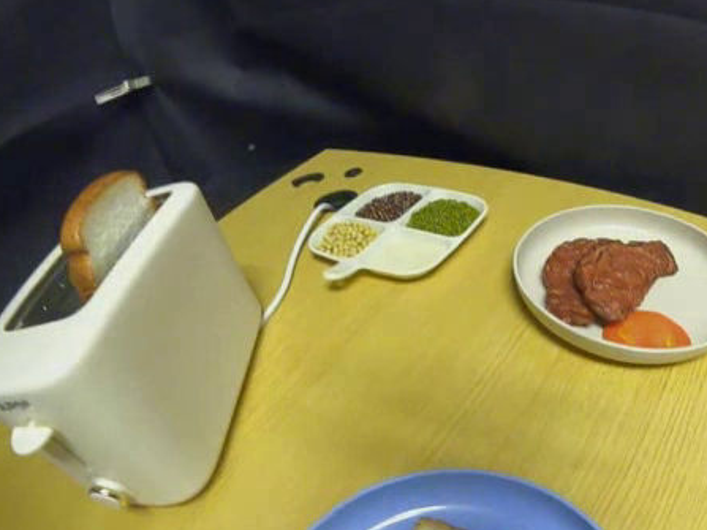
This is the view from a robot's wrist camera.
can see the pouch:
no
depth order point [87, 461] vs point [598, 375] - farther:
point [598, 375]
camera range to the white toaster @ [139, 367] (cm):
28.5
